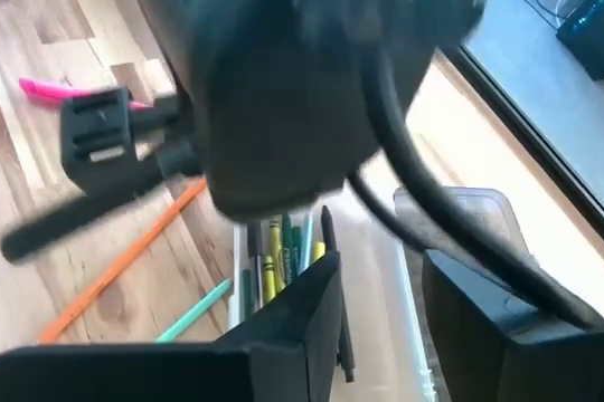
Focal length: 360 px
(1) Must the jaws be moved left so they line up with the pink pen seen at x=48, y=93?
Solution: yes
(2) What direction, left or right, puts the gripper in line with the light blue pencil seen at x=192, y=314?
Solution: left
(3) Report the distance the pink pen seen at x=48, y=93 lies ahead of the fingertips along the gripper's heading. Use centimetres.
Solution: 22.3
(4) How far across, left or right, is the orange pencil seen at x=76, y=307 from the jaws? Use centimetres.
Solution: left by 19.3
(5) In this camera frame, is the orange pencil seen at x=76, y=307 above or below where the gripper is pointing, i.e. should it move up or down?
Solution: down
